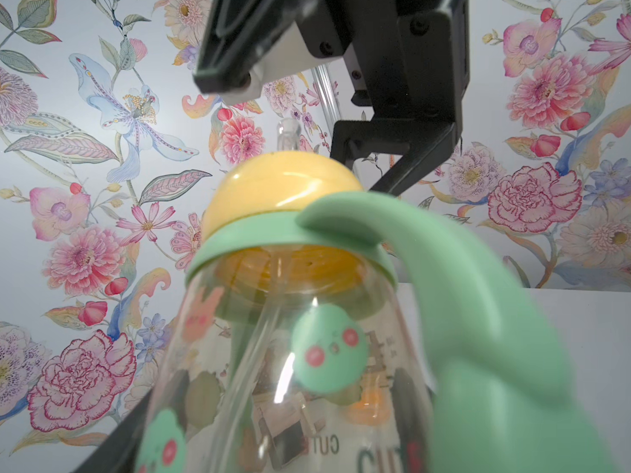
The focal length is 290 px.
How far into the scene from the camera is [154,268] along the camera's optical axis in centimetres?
55.5

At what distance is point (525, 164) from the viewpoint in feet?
1.980

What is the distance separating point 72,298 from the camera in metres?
0.468

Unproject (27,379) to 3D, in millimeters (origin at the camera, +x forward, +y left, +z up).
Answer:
(423, 451, -210)

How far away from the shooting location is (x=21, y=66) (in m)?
0.442

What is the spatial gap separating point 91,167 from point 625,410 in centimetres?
81.5

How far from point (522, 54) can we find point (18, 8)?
910 millimetres

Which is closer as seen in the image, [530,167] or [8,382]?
[8,382]

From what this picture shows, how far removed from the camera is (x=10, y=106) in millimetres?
430

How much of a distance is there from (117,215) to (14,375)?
27.3 cm

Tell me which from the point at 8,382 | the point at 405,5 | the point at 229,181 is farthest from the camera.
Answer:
the point at 8,382

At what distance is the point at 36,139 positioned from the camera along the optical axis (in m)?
0.450

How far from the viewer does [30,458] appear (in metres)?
0.417

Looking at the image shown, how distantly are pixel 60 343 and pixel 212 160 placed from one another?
43.0cm

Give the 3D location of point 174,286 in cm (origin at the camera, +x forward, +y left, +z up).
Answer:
(57.6, 29.3, -9.7)

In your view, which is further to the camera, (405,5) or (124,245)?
(124,245)

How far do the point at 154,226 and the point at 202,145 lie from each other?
20.5 cm

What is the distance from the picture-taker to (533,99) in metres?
0.562

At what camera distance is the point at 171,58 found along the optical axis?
23.80 inches

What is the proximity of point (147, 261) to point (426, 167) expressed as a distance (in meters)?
0.571

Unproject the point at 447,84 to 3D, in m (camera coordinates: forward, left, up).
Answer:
(0.115, -0.052, 0.056)

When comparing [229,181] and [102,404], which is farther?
[102,404]

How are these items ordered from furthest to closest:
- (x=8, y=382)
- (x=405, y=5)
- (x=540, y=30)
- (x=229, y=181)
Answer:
(x=540, y=30), (x=8, y=382), (x=405, y=5), (x=229, y=181)
